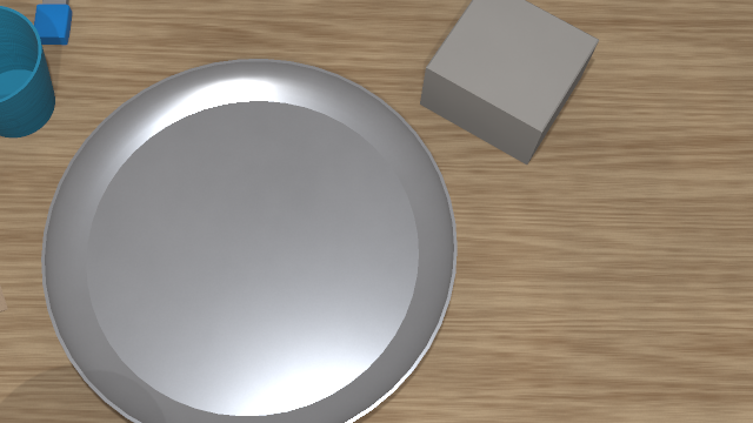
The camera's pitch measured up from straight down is 20 deg.
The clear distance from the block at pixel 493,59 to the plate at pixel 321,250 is 0.018 m.
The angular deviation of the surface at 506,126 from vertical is 0 deg.
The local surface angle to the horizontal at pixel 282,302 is 0 deg.
